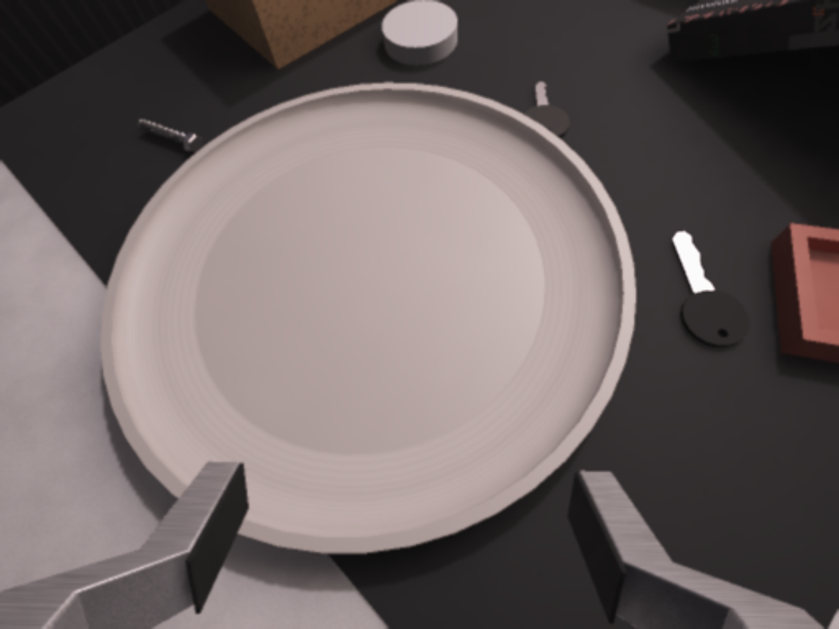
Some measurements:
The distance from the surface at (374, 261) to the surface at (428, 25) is 0.162m.
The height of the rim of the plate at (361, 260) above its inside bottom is 0.013m.
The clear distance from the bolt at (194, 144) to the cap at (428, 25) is 0.122m.
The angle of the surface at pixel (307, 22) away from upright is 0°.
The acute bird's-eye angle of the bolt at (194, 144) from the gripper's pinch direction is 26°.
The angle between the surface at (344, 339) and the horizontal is 0°.
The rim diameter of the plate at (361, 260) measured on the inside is 0.218m.
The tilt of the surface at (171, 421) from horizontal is 20°.
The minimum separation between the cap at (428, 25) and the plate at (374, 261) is 0.037m.
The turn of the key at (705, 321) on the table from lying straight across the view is 76°.
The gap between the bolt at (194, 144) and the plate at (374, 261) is 0.019m.
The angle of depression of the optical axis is 63°.
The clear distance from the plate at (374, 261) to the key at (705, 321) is 0.026m.
